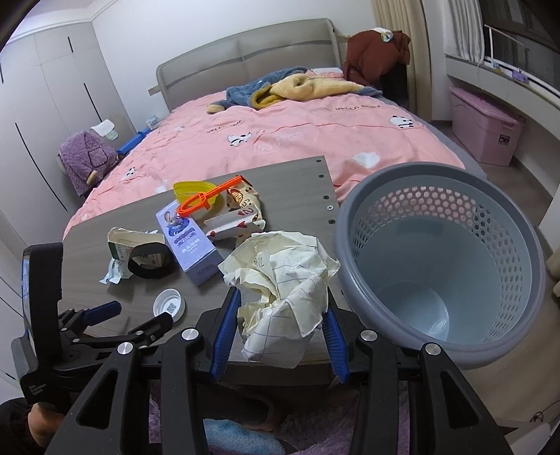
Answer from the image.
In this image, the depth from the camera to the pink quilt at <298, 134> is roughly 22 inches.
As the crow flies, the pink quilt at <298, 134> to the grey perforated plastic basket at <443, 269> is 18 inches.
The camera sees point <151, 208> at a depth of 15 inches.
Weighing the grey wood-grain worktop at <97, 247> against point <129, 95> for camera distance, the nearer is the grey wood-grain worktop at <97, 247>.
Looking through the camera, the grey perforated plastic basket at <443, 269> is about 13 inches away.
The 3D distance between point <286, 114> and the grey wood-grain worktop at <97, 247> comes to 26 inches.
